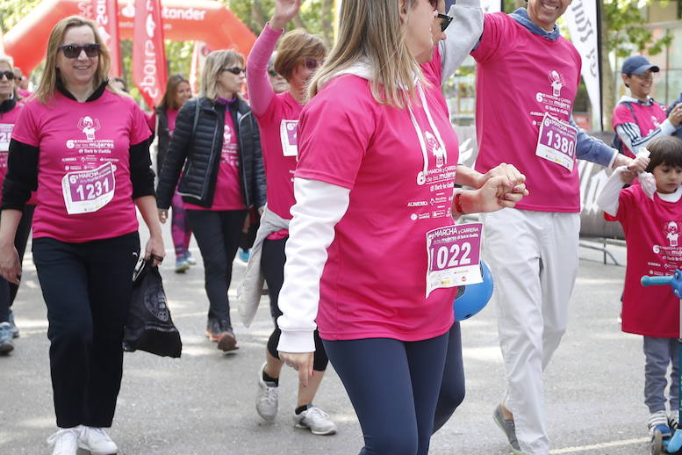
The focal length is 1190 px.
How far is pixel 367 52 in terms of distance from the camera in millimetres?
3417

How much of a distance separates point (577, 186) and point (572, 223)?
6.3 inches

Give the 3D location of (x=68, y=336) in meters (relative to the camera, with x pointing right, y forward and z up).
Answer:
(-1.20, 5.39, -0.49)

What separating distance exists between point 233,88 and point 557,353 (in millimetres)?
2832

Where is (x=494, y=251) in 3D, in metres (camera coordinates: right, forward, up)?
(0.63, 4.88, -0.10)

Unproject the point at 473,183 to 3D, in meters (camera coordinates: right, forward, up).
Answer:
(0.40, 3.59, 0.13)

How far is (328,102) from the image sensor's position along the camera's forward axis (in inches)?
129

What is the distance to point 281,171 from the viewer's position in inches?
233

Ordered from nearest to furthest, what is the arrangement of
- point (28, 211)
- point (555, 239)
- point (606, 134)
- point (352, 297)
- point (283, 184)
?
point (352, 297) < point (555, 239) < point (283, 184) < point (28, 211) < point (606, 134)

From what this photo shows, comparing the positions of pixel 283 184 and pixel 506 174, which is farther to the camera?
pixel 283 184

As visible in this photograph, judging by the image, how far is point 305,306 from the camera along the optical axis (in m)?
3.19

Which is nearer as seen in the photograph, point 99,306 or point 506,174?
point 506,174

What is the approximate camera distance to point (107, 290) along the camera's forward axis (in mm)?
5566

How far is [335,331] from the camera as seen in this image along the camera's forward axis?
334 centimetres

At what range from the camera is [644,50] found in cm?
2948

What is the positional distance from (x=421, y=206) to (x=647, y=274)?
2.34 metres

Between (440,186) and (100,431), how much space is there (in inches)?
115

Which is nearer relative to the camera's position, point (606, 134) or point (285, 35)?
point (285, 35)

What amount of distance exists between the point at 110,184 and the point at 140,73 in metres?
13.7

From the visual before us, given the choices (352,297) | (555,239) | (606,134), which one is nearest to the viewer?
(352,297)

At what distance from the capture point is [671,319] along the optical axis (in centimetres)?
525

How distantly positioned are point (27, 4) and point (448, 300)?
150 ft

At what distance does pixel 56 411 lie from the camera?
5.61 m
